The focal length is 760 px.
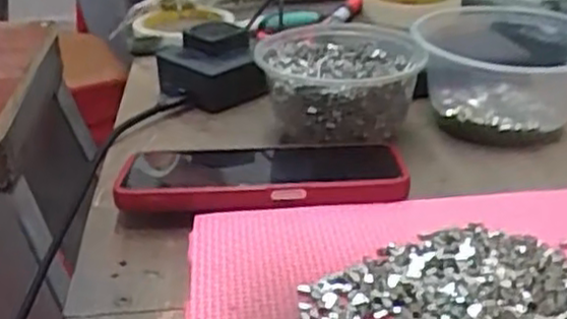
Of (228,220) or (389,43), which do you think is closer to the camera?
(228,220)

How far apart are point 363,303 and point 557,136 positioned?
24.5cm

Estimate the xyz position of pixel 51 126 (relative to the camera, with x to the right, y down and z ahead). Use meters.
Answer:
(-0.286, -0.040, 0.944)

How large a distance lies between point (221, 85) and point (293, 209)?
17.1 cm

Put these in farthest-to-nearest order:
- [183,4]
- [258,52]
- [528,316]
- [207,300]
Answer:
[183,4] > [258,52] > [207,300] > [528,316]

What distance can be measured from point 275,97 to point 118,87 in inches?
26.80

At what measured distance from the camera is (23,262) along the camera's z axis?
2.335 ft

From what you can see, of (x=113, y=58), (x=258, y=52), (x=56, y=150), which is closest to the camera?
(x=258, y=52)

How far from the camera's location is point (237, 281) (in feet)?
1.175

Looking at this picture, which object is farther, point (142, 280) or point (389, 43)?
point (389, 43)

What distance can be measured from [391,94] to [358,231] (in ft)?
0.394

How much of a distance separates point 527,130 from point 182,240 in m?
0.245

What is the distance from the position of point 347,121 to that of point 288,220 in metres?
0.099

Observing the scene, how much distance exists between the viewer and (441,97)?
1.837ft

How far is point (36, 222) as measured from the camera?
0.722 metres

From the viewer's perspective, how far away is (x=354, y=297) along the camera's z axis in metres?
0.338

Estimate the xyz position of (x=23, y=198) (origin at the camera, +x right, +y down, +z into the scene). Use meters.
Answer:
(-0.246, 0.037, 0.724)

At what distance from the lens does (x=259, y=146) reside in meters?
0.505

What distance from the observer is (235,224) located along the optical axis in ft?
1.334

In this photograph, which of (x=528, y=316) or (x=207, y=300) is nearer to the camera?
(x=528, y=316)

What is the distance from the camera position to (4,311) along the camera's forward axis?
28.48 inches

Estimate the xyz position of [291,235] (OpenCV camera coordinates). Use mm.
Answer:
(4, 40, 395)

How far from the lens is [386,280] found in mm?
345
